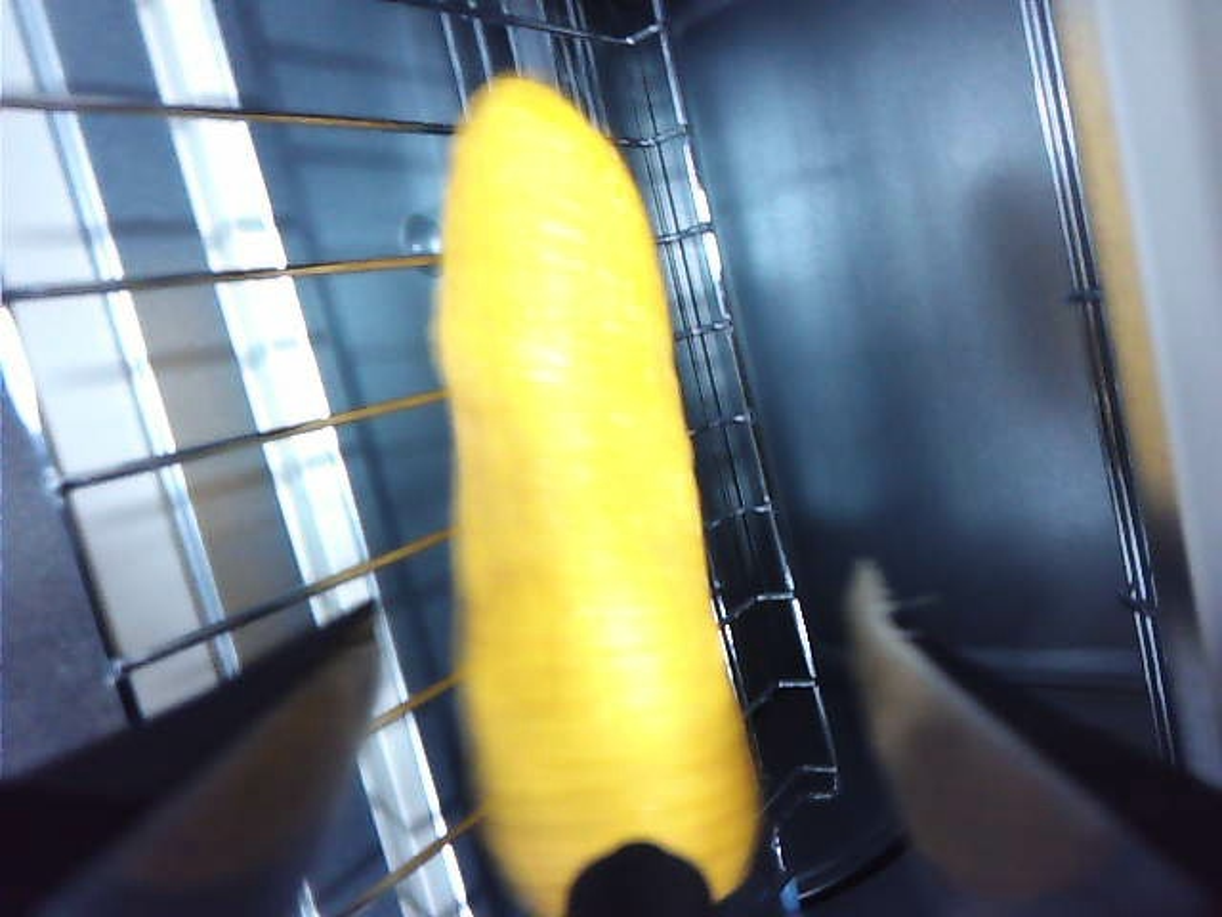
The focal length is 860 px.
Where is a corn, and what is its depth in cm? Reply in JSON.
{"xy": [583, 575], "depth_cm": 12.4}
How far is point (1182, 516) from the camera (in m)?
0.128
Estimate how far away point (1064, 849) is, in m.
0.083
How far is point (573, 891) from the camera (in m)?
0.119
